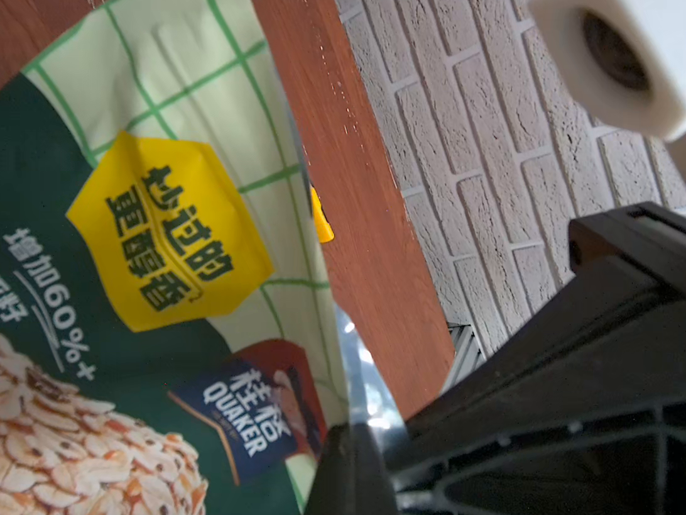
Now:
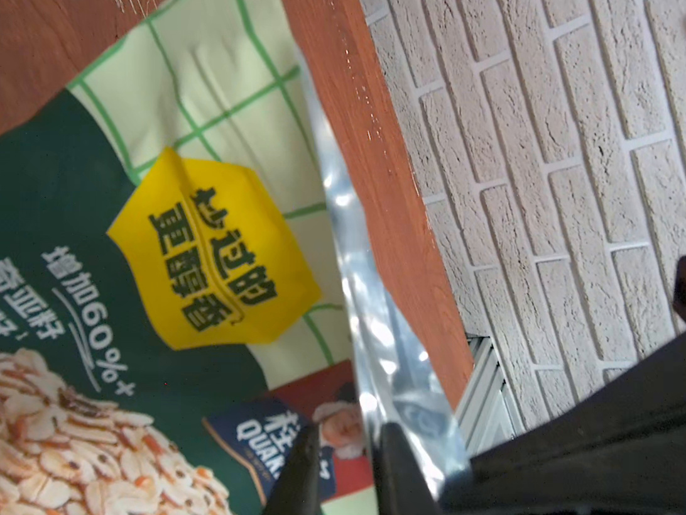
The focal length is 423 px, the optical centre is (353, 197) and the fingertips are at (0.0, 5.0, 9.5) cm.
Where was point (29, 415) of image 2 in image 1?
out of view
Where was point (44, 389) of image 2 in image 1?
[11, 369]
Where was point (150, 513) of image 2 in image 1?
[122, 481]
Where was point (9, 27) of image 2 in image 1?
out of view
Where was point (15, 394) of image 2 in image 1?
out of view
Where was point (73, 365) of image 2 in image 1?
[39, 345]
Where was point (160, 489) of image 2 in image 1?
[131, 457]
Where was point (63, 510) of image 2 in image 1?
[30, 492]
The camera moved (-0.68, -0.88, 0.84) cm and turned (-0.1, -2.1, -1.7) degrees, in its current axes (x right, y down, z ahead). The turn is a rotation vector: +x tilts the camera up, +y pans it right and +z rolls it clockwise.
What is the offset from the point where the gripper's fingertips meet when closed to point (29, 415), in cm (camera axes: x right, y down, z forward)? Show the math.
Match in image 1: out of view, so can't triangulate
Depth by eye: about 13.3 cm
Right of the camera: about -10.2 cm
Down from the camera: about 6.4 cm
From the fingertips = (right, down, depth) - fingertips = (-10.2, 6.4, 13.3) - (0.0, 5.0, 9.5) = (-10.2, 1.4, 3.8) cm
Would the fingertips close on that exact spot? no
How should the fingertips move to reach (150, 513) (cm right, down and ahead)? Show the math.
Match in image 1: (122, 481)
Lens distortion: small
Without the rotation = (122, 481) rotated by (0.1, 2.1, 1.7) degrees = (134, 468)
Parallax in y = 468 - 513 = -45 px
Pixels from centre = 468 - 197 = 271 px
Depth = (focal length * move down - pixels from centre * move ahead) / parallax = (423 * (-0.88) - 271 * 0.84) / (-45) = (-372.24 - 227.64) / (-45) = -599.88 / (-45) = 13.3 cm
Right of the camera: about -6.4 cm
Down from the camera: about 9.3 cm
From the fingertips = (right, down, depth) - fingertips = (-6.4, 9.3, 13.3) - (0.0, 5.0, 9.5) = (-6.4, 4.3, 3.8) cm
Would the fingertips close on that exact spot? no
